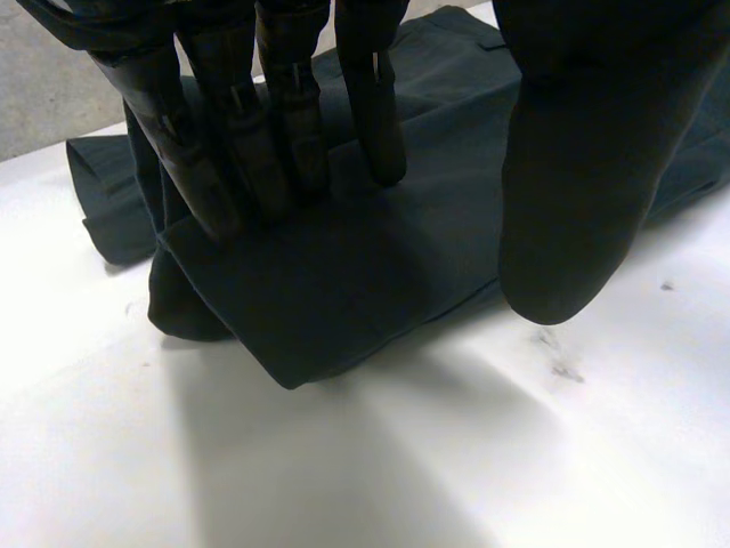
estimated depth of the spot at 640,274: 31.6 centimetres.
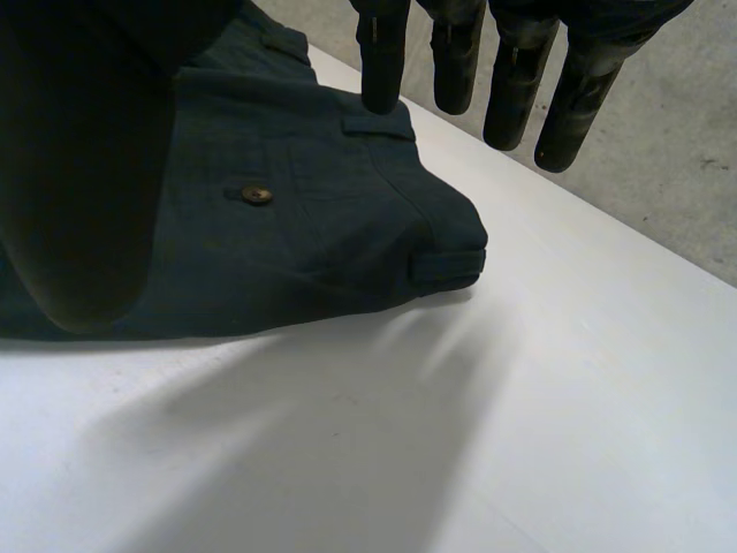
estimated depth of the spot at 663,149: 55.2 centimetres.
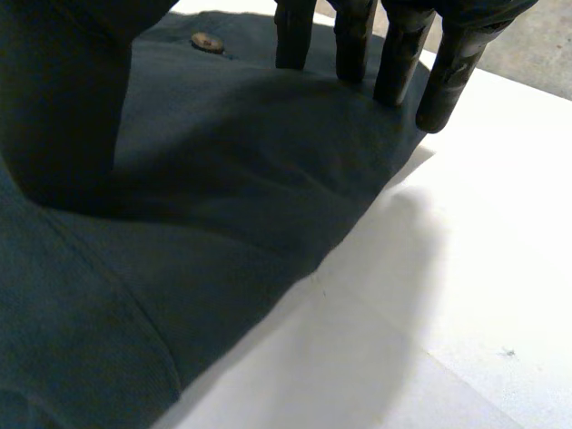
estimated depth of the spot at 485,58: 54.4 centimetres.
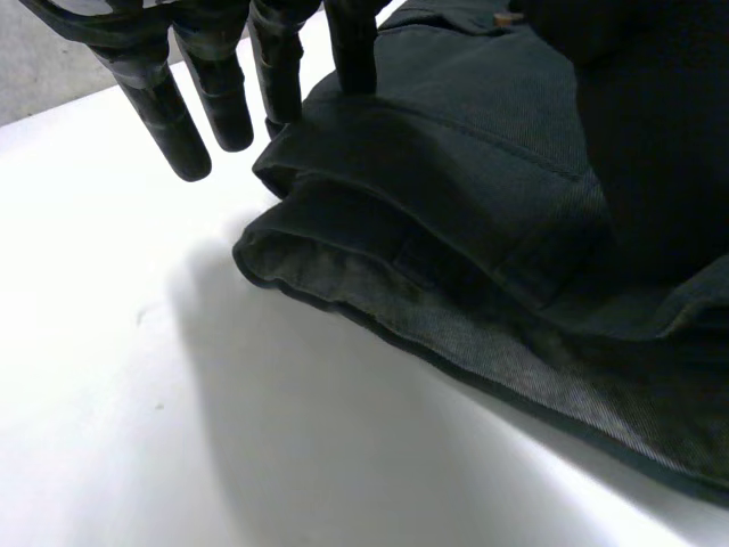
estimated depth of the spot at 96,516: 21.8 centimetres.
